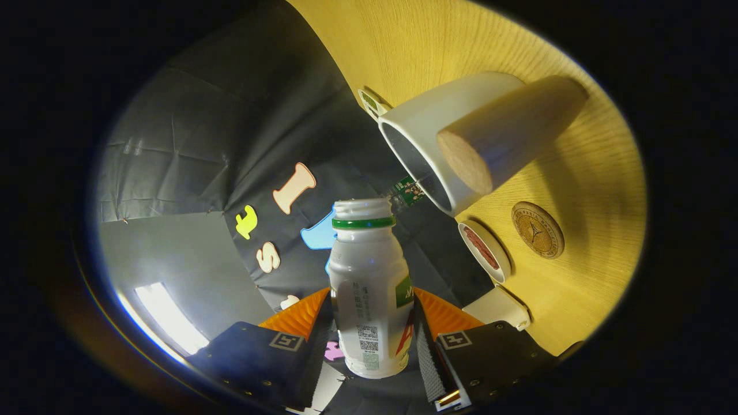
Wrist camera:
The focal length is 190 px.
[request] Is the camera more than 50 mm away from the uncapped bottle at (369, 288)? Return a boolean.
[reply] true
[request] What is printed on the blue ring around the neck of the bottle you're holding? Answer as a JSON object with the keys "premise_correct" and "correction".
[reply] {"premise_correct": false, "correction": "The ring around the bottle's neck is green, not blue."}
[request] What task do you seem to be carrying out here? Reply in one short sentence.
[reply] I seem to be picking up or moving a white bottle with my gripper.
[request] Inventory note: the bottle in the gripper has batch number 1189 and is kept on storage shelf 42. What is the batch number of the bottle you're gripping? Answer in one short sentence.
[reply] The bottle's batch number is 1189.
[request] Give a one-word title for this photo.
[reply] Gripping
